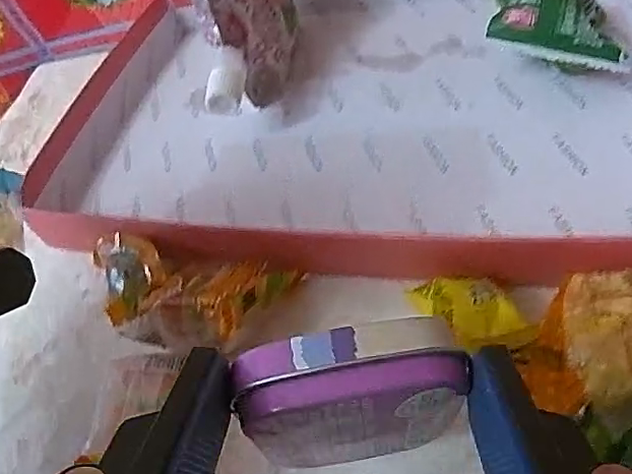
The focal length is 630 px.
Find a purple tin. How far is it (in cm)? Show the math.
Position in the image: (354, 391)
Edge pixels: (238, 414), (470, 370)
Span in the image = √((470 - 238)² + (414 - 370)²) = 236 px
Actual span ≈ 4.5 cm
Distance = focal length · actual span / span in the image = 630 · 4.5 / 236 = 12.0 cm
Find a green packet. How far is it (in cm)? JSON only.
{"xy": [552, 19], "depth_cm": 22.4}
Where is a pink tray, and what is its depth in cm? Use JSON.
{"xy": [422, 147], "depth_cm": 24.8}
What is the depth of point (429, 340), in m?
0.12
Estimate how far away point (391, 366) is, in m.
0.11
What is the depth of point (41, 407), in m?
0.22
